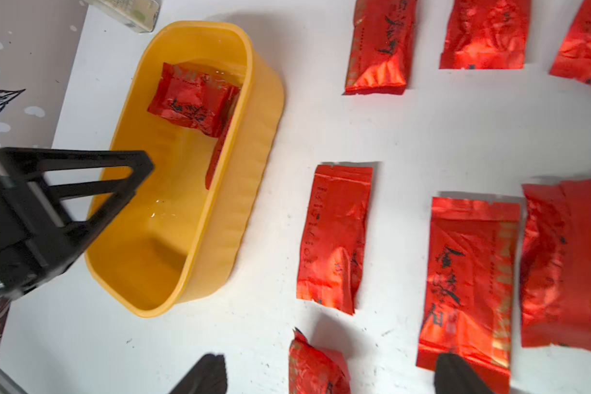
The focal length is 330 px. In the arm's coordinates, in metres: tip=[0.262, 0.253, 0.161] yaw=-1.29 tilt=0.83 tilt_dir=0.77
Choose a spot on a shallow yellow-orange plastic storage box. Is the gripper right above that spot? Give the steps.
Shallow yellow-orange plastic storage box: at (163, 256)
Where the gripper would land: (424, 317)
Error right in the image ≈ -0.278 m
Error up in the image ≈ 0.040 m
Image right, in the arm's axes = (cos(yaw), sin(yaw)) = (cos(-1.29), sin(-1.29)) = (0.277, -0.961)
Image up, in the arm's axes = (-sin(yaw), cos(yaw)) = (0.961, 0.277)
Move = error right · image right + error up · image up = -0.278 · (0.277, -0.961) + 0.040 · (0.961, 0.277) = (-0.039, 0.278) m
Target = tip + move = (0.262, 0.253) + (-0.039, 0.278) = (0.223, 0.531) m
Distance to move = √((-0.039)² + 0.278²) = 0.281 m
Lined up (within 0.02 m)? 0.281 ≥ 0.02, so no
